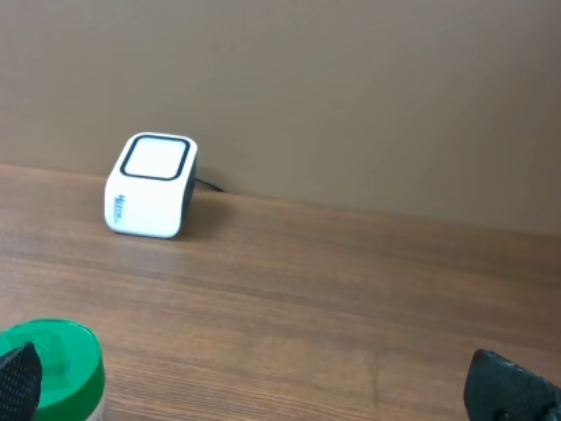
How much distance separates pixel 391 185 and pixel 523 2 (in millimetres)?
261

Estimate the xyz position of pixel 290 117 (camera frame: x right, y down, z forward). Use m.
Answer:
(0.013, -0.123, 0.590)

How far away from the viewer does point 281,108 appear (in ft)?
1.920

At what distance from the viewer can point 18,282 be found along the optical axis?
1.304 ft

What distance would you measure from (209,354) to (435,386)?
0.178m

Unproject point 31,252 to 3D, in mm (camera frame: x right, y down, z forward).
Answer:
(-259, 44, 444)

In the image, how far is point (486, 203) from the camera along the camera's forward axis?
0.624 m

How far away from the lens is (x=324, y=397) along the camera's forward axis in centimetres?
32.7

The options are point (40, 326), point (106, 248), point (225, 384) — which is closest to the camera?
point (40, 326)

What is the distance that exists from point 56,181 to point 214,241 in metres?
0.270

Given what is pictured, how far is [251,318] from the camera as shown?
0.396m

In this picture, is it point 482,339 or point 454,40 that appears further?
point 454,40

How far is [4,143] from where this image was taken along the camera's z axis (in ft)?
2.073

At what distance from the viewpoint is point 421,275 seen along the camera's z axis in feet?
1.641

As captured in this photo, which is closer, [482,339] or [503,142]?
[482,339]

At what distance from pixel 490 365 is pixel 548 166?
0.600m

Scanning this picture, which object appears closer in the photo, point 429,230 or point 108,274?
point 108,274

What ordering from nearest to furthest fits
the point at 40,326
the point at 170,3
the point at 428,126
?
the point at 40,326 → the point at 170,3 → the point at 428,126

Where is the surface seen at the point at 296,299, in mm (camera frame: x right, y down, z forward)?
(14, 86, 431)

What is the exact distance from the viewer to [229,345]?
0.362 metres

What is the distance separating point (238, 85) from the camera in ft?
1.891

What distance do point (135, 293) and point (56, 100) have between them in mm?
352

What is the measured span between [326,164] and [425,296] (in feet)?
0.757
